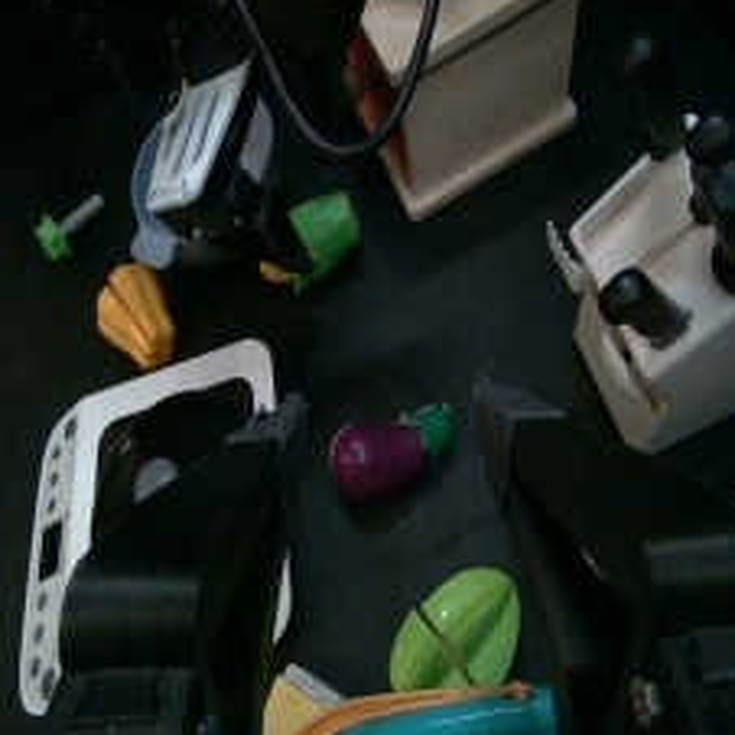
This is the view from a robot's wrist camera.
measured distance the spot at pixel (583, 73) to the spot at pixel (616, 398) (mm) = 245
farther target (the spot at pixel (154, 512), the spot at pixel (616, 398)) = spot at pixel (616, 398)
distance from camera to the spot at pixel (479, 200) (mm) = 401
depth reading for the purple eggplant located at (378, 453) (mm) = 307
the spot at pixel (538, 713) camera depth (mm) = 163
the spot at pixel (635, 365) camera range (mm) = 228
